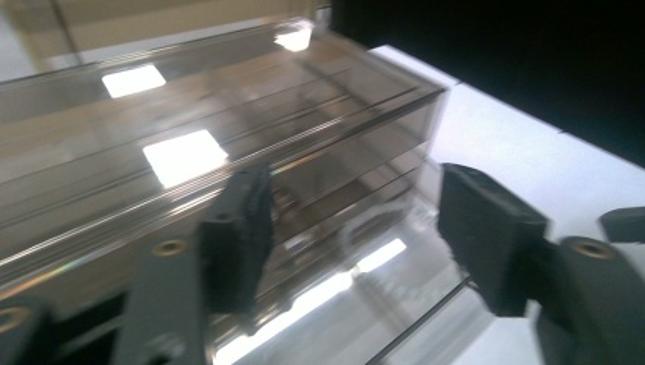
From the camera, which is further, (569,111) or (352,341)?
(569,111)

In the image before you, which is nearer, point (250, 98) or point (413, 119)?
point (413, 119)

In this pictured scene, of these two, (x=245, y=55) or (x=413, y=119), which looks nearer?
(x=413, y=119)

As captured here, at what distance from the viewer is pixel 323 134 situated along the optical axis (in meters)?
0.14

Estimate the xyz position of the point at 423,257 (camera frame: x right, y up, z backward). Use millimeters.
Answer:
(68, -51, -224)

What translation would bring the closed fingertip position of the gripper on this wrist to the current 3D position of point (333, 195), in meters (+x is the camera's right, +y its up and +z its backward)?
(-0.004, -0.004, -0.052)

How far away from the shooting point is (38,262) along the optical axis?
0.308 feet

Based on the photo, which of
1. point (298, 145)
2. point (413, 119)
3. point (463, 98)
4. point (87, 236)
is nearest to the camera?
point (87, 236)

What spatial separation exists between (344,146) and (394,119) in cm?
3.2

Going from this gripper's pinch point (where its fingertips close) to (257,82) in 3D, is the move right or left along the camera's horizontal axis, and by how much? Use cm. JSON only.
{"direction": "left", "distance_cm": 5.1}

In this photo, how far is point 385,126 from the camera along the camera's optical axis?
0.16 m

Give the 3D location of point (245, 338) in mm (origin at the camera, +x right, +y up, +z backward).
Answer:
(-42, -85, -180)

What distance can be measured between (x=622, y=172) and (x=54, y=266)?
399 millimetres

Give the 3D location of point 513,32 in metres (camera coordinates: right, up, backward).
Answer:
(0.509, 0.401, -0.874)

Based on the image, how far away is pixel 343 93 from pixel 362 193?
0.235 ft

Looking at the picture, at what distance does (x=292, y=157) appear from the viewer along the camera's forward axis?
0.13 meters

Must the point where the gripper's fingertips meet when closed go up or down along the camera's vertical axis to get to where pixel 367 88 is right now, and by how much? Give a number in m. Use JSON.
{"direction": "up", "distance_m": 0.058}

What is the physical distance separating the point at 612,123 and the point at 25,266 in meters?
1.04

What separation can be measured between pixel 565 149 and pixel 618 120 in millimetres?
654

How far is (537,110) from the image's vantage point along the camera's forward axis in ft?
2.96

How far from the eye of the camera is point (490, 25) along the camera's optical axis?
91.4 cm

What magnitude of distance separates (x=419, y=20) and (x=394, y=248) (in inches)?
42.57

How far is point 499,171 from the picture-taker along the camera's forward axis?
29.2 cm

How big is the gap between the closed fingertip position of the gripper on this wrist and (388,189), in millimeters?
88

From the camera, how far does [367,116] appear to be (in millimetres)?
150

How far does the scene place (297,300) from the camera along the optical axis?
19.8 cm

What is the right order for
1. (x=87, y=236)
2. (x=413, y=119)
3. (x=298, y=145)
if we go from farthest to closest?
(x=413, y=119) > (x=298, y=145) > (x=87, y=236)
